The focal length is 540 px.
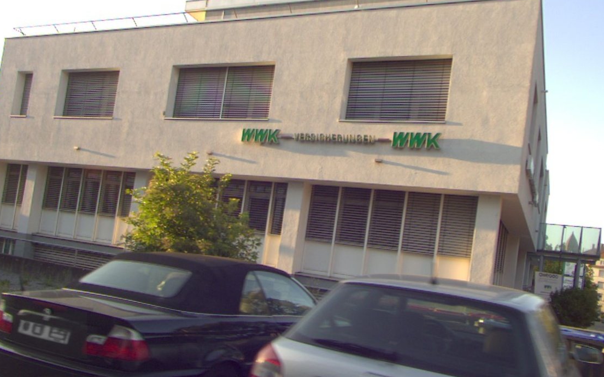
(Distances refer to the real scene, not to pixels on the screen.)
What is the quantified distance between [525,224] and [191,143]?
11.1 meters

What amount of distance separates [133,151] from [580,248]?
2102 centimetres

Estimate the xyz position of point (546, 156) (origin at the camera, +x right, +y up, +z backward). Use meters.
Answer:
(11.25, 1.38, -25.03)

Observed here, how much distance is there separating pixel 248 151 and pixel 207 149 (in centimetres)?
152

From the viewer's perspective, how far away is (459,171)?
45.0ft

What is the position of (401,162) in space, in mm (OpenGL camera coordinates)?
(2641, 635, -14416)

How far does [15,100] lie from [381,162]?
15.4m

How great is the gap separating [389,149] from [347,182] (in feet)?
4.65

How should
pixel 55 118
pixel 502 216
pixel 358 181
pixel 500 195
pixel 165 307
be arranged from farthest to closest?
pixel 55 118
pixel 502 216
pixel 358 181
pixel 500 195
pixel 165 307

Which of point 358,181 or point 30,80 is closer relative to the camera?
point 358,181

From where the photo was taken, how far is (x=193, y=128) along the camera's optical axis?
57.8ft

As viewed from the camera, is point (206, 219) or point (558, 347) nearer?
point (558, 347)

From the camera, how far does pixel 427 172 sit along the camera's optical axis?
14084 millimetres

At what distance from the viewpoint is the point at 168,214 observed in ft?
29.1

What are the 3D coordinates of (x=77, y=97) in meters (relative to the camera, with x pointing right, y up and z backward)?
(-8.36, 3.23, -20.65)

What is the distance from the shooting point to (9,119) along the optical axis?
70.9 feet

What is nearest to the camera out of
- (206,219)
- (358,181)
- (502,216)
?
(206,219)

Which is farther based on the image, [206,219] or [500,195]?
[500,195]

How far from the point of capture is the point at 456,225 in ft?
47.0

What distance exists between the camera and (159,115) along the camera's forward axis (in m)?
18.3

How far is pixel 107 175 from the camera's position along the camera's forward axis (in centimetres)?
2011

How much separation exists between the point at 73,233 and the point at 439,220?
1366 centimetres

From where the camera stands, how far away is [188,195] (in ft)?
31.6
